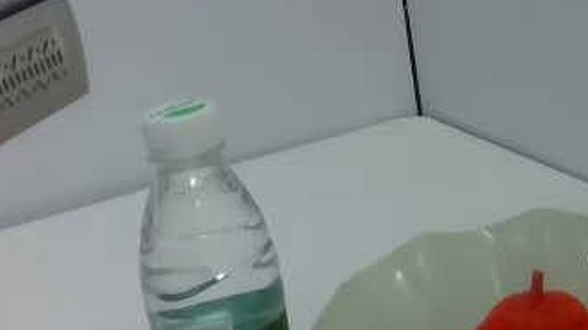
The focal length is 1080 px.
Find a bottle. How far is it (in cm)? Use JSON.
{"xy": [211, 270], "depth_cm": 45.1}
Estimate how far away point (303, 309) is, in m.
0.658
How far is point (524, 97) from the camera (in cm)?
83.6
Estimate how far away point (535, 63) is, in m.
0.811
